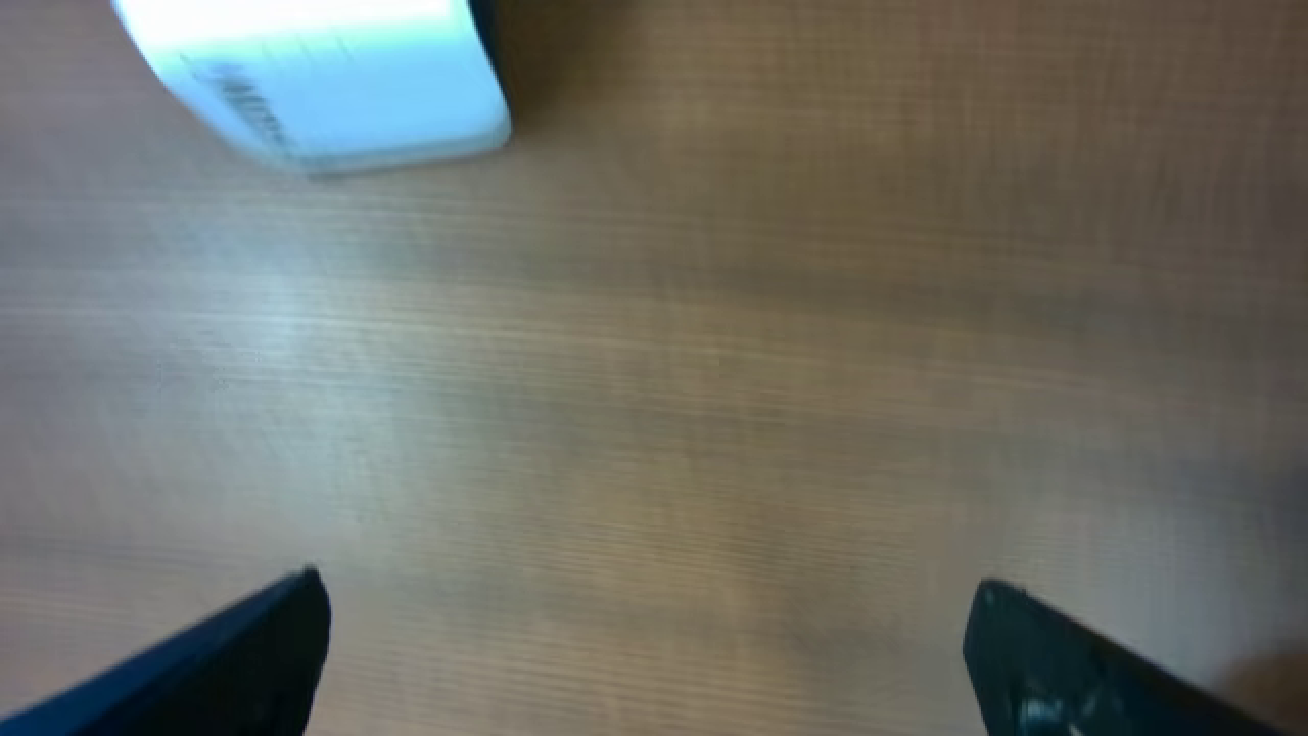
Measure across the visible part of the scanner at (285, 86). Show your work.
Physical span ≈ 9.0 cm
Edges: (166, 86), (501, 86)
Span in the image = 501 − 166 = 335 px
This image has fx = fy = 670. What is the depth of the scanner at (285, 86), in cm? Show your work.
Distance from the camera = focal length × physical span ÷ span in the image = 670 × 9.0 ÷ 335 = 18.0 cm
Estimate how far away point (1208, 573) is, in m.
0.188
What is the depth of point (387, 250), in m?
0.221
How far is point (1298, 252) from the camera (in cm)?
19.5
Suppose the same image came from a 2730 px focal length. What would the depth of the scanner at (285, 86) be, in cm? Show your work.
Distance from the camera = focal length × physical span ÷ span in the image = 2730 × 9.0 ÷ 335 = 73.3 cm
